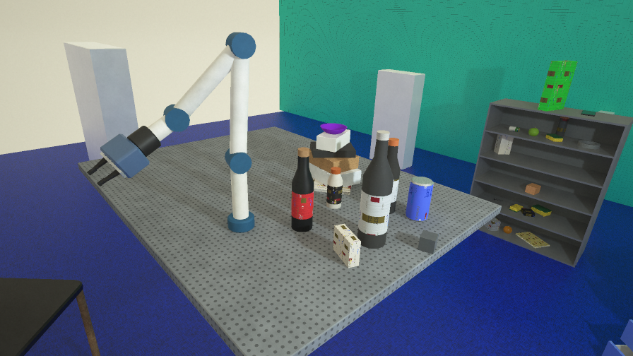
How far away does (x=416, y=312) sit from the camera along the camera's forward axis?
197.1 cm

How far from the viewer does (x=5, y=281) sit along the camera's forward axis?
55.37 inches

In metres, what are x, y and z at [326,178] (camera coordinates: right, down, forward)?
(0.036, 0.001, 1.255)

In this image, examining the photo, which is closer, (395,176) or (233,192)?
(233,192)

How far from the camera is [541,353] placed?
1.747 meters

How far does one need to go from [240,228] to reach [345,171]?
448 millimetres

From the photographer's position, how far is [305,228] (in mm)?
995

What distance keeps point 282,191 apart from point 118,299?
4.508 feet

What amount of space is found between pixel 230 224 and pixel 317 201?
1.022 feet

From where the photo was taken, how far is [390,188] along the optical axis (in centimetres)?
88.2

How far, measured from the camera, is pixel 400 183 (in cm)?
134.0

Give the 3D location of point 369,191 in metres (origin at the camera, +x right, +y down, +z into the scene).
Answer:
(0.130, 0.032, 0.880)

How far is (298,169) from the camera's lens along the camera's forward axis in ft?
3.104

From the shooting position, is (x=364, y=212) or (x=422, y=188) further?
(x=422, y=188)

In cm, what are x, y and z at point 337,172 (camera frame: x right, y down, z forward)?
(6.3, -1.6, 109.5)

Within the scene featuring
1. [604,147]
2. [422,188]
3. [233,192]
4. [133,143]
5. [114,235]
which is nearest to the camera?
[133,143]

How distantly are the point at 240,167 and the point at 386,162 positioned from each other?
0.362m

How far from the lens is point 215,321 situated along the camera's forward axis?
2.262ft

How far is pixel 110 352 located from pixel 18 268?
1.049 meters

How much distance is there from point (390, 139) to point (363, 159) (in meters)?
0.517

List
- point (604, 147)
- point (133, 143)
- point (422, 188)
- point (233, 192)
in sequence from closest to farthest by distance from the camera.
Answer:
point (133, 143)
point (233, 192)
point (422, 188)
point (604, 147)

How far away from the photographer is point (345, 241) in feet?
2.786
